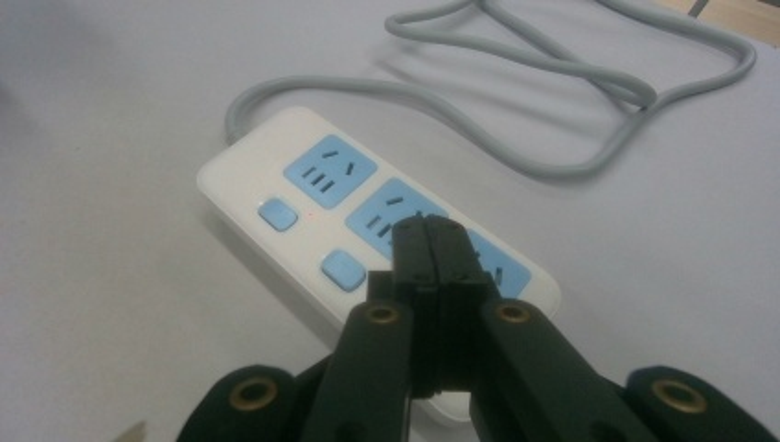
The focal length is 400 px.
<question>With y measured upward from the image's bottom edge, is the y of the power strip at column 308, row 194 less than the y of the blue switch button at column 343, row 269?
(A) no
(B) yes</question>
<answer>(A) no</answer>
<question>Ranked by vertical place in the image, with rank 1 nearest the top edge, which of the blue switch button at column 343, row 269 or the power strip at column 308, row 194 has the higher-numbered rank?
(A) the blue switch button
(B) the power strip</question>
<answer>(A) the blue switch button</answer>
